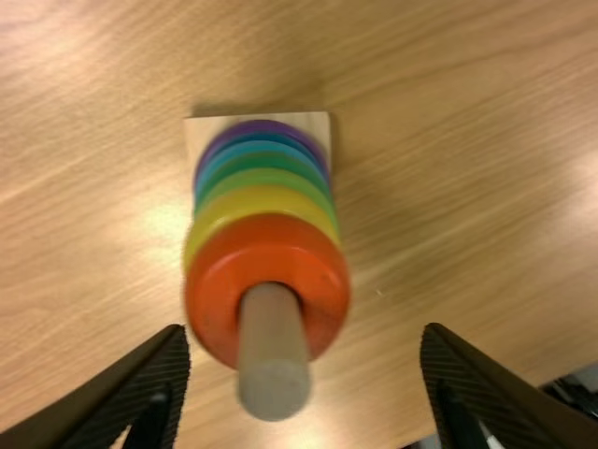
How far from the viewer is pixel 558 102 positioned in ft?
0.813

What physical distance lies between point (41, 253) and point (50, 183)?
0.049 m

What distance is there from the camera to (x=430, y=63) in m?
0.229

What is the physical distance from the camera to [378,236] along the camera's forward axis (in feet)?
0.869

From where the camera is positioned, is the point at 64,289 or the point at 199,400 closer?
the point at 64,289

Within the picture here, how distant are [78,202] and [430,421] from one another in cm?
34.1

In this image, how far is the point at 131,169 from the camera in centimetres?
22.9

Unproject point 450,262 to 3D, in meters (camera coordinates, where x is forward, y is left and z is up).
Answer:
(0.279, -0.114, -0.030)

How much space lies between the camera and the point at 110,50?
206mm

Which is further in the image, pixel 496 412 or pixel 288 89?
pixel 288 89

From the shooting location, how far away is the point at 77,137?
21.9 centimetres

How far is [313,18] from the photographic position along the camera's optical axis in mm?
213

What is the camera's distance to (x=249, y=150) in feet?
0.540

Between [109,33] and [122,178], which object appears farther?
[122,178]

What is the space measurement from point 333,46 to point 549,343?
308 mm

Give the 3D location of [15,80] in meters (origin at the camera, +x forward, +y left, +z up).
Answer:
(0.205, 0.163, 0.080)

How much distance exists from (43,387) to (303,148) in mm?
268
